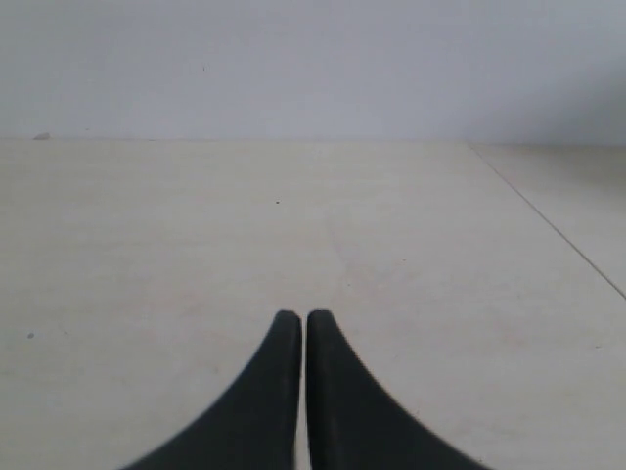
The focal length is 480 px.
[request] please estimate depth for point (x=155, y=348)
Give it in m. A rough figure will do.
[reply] about 0.32 meters
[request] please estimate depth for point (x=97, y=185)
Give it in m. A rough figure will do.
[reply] about 0.50 meters
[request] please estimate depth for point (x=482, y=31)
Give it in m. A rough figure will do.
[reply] about 0.57 meters
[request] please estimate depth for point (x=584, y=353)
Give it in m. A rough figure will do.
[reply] about 0.33 meters
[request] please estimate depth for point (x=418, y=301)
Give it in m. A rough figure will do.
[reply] about 0.37 meters
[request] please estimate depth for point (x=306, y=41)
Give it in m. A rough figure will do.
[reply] about 0.56 meters
